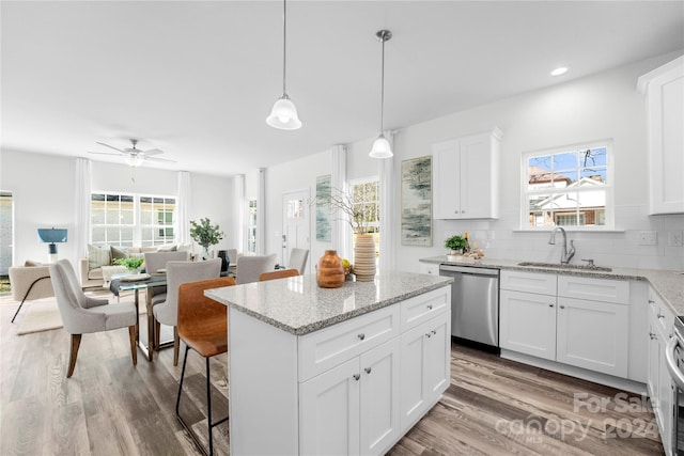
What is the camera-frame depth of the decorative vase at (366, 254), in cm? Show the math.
Edge pixels: (364, 233), (364, 281)
Physical span across the line of sight ≈ 32.0 cm
Apparent span = 281 − 233 = 48 px
Focal length ≈ 290 px
Depth = focal length × physical span / apparent span = 290 × 32.0 / 48 = 193.3 cm
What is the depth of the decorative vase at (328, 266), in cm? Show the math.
Edge pixels: (330, 249), (330, 288)
Physical span across the line of sight ≈ 23.4 cm
Apparent span = 288 − 249 = 39 px
Depth = focal length × physical span / apparent span = 290 × 23.4 / 39 = 174.0 cm
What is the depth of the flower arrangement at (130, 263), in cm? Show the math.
Edge pixels: (113, 262), (144, 262)
Physical span across the line of sight ≈ 36.7 cm
Apparent span = 144 − 113 = 31 px
Depth = focal length × physical span / apparent span = 290 × 36.7 / 31 = 343.3 cm
